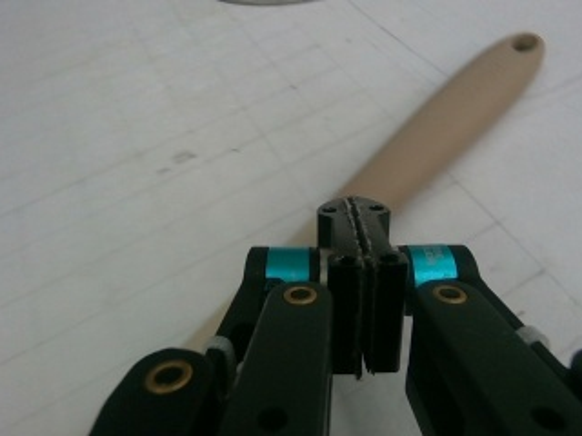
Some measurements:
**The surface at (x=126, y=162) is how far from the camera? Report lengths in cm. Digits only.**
15.9

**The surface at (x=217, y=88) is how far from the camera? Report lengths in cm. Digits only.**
17.7

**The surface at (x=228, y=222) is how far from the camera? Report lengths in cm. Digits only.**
13.7

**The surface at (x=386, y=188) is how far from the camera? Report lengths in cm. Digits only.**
12.1

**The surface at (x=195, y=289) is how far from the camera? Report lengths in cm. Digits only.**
12.5

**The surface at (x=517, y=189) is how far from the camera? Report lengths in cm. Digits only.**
12.8

